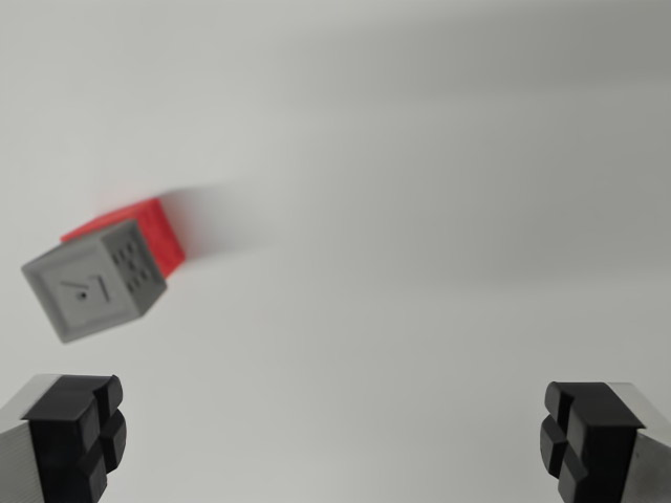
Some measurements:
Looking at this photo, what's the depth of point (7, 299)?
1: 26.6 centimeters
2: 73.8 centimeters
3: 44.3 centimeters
3
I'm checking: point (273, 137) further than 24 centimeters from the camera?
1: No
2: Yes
2
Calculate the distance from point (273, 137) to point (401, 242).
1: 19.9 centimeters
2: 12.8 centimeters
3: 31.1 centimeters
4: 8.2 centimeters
2
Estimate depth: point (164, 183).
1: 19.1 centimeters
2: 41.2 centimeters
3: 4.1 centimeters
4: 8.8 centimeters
2
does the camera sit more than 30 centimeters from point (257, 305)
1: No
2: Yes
2
